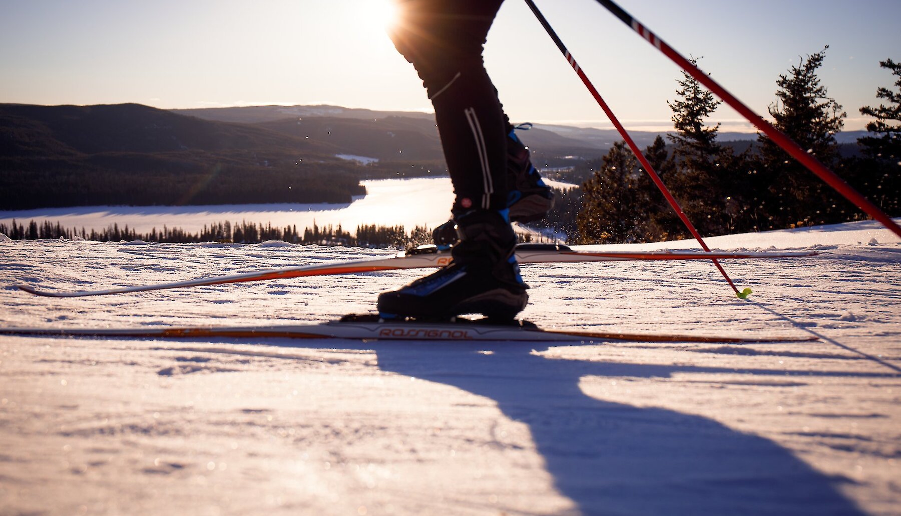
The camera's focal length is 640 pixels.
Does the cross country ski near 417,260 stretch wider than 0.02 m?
yes

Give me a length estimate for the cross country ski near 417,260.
about 1.95 m

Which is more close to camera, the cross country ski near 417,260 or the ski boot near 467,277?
the ski boot

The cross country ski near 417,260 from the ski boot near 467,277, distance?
about 0.40 m

